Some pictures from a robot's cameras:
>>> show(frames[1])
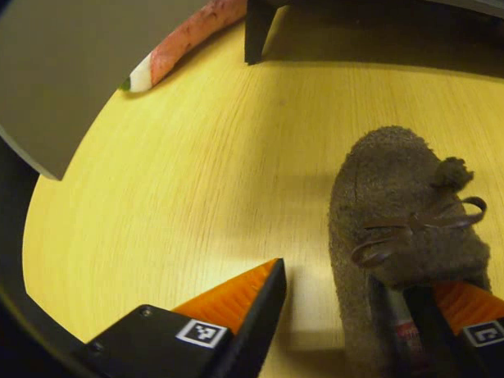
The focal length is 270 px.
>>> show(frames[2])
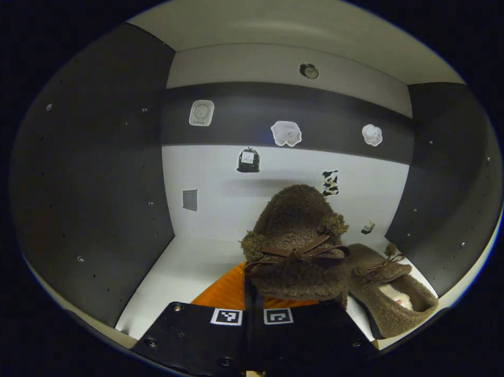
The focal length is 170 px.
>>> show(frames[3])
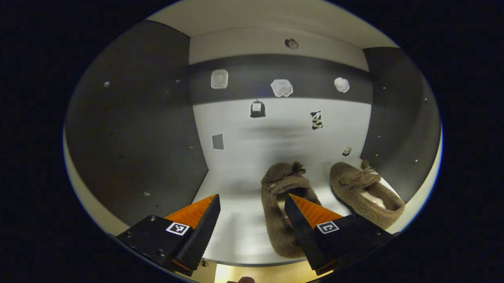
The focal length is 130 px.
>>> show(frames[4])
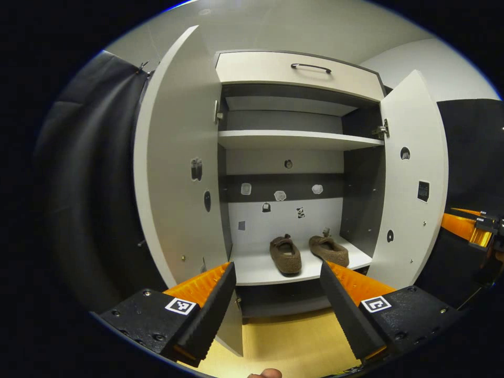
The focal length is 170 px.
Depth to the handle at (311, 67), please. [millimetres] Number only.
335
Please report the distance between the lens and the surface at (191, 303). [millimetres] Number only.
68
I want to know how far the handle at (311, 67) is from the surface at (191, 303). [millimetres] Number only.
568
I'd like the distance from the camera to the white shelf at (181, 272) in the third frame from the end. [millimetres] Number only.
221
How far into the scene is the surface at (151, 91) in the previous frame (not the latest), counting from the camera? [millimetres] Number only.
131
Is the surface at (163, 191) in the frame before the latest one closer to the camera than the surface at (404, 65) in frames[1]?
yes
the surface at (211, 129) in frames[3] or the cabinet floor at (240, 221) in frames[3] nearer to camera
cabinet floor at (240, 221) in frames[3]
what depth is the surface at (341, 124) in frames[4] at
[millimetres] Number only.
614
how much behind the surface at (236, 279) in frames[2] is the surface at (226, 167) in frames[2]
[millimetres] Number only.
164
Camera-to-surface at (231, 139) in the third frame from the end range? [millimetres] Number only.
253
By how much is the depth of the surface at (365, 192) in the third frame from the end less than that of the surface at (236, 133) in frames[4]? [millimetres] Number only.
118
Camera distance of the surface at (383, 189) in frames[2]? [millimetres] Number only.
272
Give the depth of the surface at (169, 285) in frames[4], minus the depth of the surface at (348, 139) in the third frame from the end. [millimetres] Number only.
-118
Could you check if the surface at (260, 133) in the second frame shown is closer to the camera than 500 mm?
yes
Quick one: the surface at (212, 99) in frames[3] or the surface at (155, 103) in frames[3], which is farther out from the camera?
surface at (212, 99) in frames[3]
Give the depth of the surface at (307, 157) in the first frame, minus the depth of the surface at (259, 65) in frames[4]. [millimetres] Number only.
-112
